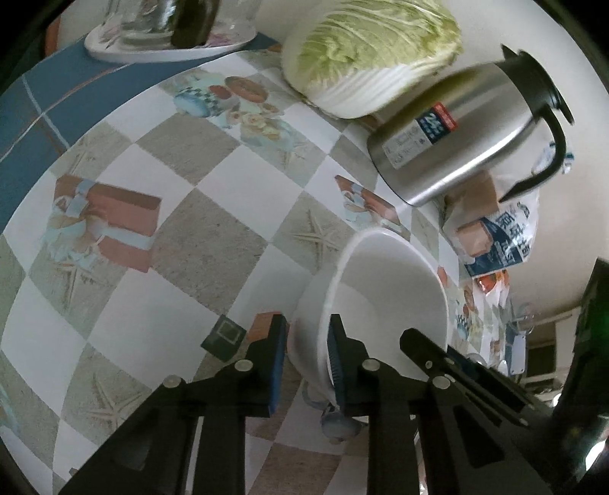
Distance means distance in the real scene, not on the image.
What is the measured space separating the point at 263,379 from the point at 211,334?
0.07m

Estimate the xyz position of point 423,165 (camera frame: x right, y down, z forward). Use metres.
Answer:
(0.139, -0.112, 0.229)

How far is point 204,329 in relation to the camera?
0.410 feet

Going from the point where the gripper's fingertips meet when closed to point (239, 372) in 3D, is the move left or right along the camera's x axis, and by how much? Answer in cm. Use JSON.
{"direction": "left", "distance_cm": 2.2}

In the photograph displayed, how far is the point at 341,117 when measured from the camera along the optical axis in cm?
24.1

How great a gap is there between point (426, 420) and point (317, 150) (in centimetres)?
23.1

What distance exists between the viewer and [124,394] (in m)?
0.09

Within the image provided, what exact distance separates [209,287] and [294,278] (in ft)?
0.20

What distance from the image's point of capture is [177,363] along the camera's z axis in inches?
4.34

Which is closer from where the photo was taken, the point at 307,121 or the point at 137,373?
the point at 137,373

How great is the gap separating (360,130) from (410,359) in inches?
11.20

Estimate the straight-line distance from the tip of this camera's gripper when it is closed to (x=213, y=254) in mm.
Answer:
69

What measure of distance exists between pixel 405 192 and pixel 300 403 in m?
0.26

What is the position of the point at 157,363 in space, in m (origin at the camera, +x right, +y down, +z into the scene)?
(-0.082, 0.058, 0.104)

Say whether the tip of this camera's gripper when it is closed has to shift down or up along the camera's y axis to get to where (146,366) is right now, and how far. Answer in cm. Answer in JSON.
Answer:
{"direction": "down", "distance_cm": 2.4}

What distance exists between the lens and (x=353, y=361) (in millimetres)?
81

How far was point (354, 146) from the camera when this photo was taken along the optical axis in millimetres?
256

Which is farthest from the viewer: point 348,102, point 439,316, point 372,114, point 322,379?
point 372,114

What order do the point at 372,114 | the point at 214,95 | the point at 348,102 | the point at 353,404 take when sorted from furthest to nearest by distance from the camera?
the point at 372,114
the point at 348,102
the point at 214,95
the point at 353,404

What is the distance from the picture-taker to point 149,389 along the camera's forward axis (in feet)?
0.32

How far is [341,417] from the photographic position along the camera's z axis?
150mm

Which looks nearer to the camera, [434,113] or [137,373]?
[137,373]

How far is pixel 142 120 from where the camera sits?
13.0 cm

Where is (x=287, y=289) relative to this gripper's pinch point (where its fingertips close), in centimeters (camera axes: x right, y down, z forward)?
(-1.0, -1.6, 3.0)

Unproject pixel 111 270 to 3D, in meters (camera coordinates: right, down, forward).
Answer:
(-0.112, 0.005, 0.103)

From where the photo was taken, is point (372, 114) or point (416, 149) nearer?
point (416, 149)

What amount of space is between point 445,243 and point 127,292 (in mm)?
379
